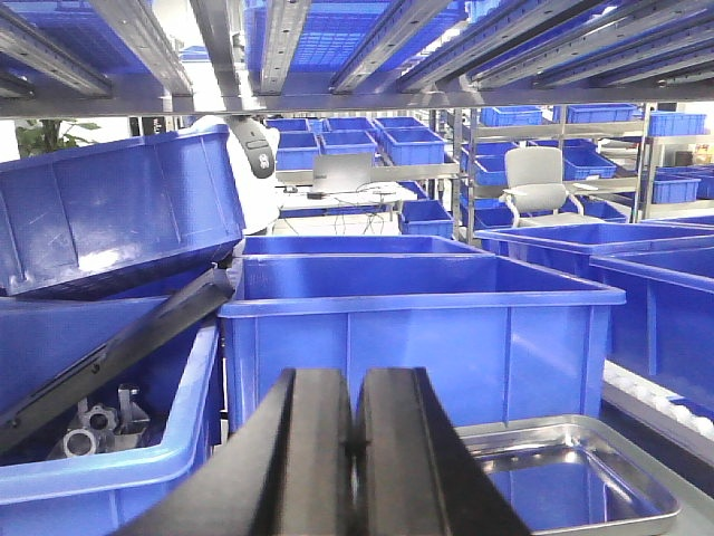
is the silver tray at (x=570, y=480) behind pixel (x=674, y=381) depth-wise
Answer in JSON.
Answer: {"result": false}
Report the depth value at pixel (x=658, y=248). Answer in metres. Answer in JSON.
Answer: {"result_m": 0.945}
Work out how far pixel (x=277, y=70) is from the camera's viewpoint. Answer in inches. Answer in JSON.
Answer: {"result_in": 34.9}
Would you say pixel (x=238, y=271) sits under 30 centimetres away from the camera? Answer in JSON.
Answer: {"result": false}
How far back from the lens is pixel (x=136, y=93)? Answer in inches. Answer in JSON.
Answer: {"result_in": 42.3}
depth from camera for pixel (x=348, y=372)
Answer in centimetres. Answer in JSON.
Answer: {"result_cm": 62.0}
